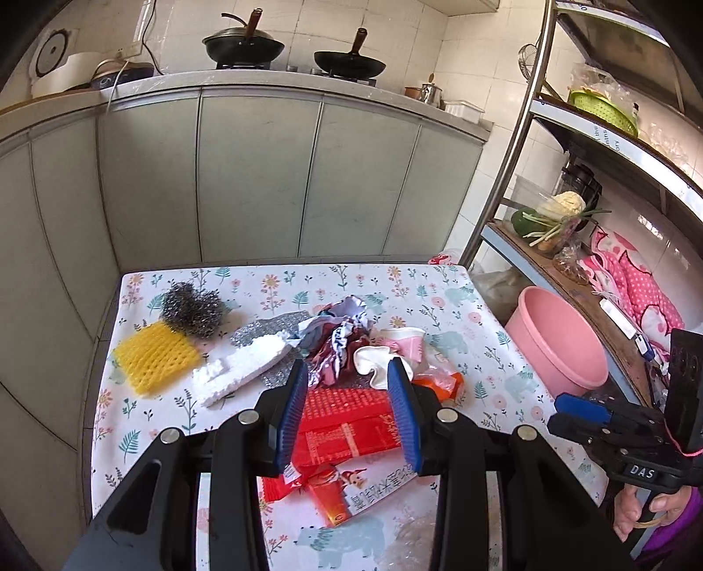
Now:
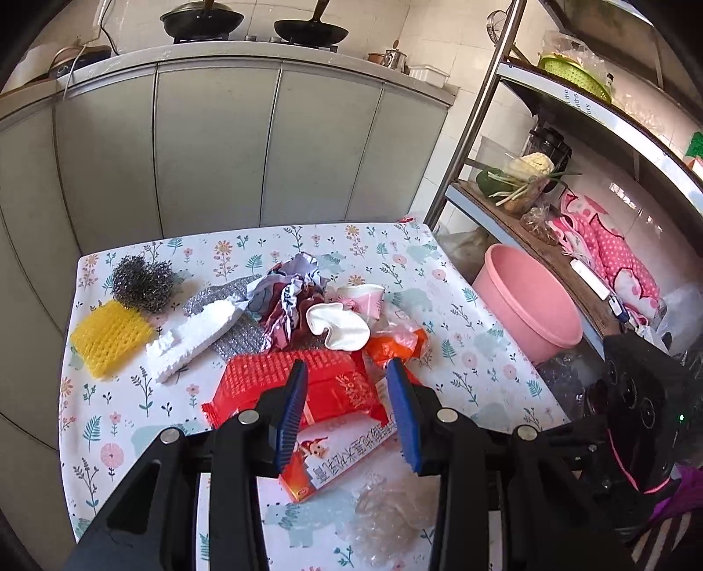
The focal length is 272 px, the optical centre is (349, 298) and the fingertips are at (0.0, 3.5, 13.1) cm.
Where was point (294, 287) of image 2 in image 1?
[345, 330]
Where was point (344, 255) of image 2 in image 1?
[386, 296]
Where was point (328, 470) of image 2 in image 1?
[365, 498]
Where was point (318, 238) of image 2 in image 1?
[362, 278]
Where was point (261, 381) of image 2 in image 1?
[309, 414]
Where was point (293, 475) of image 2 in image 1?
[330, 501]
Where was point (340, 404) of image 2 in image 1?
[383, 440]
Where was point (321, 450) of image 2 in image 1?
[360, 481]
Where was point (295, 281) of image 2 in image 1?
[346, 324]
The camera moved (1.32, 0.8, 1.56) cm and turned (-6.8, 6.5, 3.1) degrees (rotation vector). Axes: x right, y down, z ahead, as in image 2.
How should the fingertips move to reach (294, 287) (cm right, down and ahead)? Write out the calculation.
Match in image 1: (345, 330)
Lens distortion: small
Corrected for the turn = (345, 330) rotated by (6.8, -6.5, -3.1) degrees = (315, 299)
Disparity in x = 315 - 294 = 21 px
Pixels from centre = 315 - 349 = -34 px
Depth = (focal length * move right - pixels from centre * move ahead) / disparity = (272 * 1.32 - (-34) * 1.56) / 21 = (359.04 - (-53.04)) / 21 = 412.08 / 21 = 19.6 cm
Right of the camera = (x - centre x) * depth / focal length = (294 - 349) * 19.6 / 272 = -4.0 cm
Down from the camera = (y - centre y) * depth / focal length = (287 - 298) * 19.6 / 272 = -0.8 cm
From the fingertips = (right, down, depth) - fingertips = (-4.0, -0.8, 19.6) - (0.0, 3.5, 13.1) = (-4.0, -4.3, 6.5) cm
Would the fingertips close on that exact spot? no
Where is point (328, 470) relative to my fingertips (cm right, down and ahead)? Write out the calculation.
Match in image 1: (365, 498)
Lens distortion: too large to triangulate
Depth by eye ≈ 14.7 cm
Right of the camera ≈ -1.3 cm
Down from the camera ≈ 10.9 cm
From the fingertips = (right, down, depth) - fingertips = (-1.3, 10.9, 14.7) - (0.0, 3.5, 13.1) = (-1.3, 7.4, 1.6) cm
Would the fingertips close on that exact spot? no
